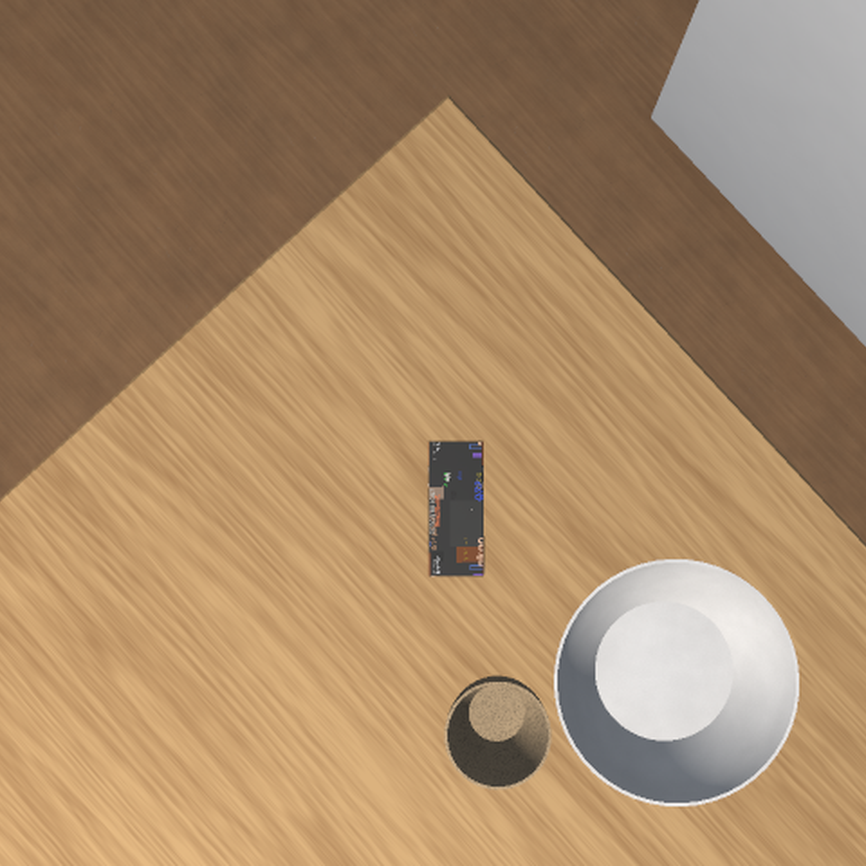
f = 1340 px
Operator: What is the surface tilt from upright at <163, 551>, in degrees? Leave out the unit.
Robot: 90
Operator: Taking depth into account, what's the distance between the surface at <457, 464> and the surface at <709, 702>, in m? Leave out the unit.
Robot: 0.228
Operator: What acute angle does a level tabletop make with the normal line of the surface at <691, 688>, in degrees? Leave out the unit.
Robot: 90
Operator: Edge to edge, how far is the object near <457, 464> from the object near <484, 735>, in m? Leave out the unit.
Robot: 0.061
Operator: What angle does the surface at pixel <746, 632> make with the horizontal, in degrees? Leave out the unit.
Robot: 61
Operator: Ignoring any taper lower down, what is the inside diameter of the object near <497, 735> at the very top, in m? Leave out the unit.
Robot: 0.059
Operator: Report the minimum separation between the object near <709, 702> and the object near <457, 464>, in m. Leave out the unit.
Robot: 0.058
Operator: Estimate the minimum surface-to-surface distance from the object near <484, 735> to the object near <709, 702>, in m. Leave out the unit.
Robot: 0.007
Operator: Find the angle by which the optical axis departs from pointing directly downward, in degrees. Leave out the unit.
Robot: 4
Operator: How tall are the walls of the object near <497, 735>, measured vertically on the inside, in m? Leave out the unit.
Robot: 0.087
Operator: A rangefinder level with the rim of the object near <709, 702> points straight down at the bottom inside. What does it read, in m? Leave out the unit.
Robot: 0.057
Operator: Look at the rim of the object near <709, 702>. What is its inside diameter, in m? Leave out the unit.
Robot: 0.144
